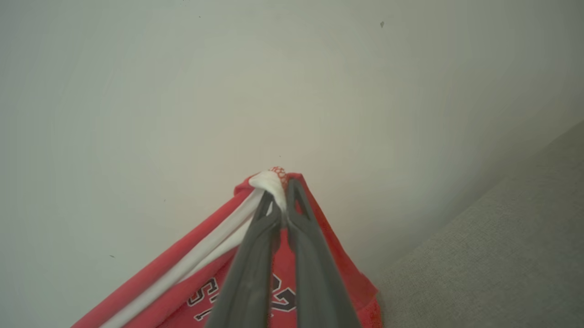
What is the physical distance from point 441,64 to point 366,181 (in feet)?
0.668

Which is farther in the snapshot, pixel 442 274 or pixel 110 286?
pixel 110 286

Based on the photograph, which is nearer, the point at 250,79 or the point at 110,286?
the point at 250,79

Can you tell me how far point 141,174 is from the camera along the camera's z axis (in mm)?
369

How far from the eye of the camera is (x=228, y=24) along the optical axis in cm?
30.0

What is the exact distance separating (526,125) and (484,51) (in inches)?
5.76

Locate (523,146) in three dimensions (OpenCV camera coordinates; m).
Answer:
(0.388, -0.058, 0.356)

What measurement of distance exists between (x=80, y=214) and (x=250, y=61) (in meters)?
0.408

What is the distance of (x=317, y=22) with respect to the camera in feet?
0.987

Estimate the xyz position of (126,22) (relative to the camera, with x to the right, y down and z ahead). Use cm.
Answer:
(-22.3, -21.4, 28.9)

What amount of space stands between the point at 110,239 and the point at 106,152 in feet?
0.557

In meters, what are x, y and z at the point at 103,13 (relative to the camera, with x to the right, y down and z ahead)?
(-0.252, -0.224, 0.283)

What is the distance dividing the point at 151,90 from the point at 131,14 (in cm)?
9.8

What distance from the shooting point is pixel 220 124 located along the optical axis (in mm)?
344

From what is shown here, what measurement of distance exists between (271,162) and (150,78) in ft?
0.703

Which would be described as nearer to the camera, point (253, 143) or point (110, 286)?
point (253, 143)

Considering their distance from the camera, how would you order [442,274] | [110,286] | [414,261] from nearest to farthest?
[442,274]
[414,261]
[110,286]

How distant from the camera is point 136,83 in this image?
0.322m

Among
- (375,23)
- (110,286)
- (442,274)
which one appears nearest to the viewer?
(442,274)

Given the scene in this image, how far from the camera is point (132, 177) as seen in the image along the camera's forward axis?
371 millimetres

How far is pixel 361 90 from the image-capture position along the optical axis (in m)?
0.329

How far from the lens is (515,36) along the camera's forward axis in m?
0.304

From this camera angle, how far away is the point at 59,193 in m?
0.381
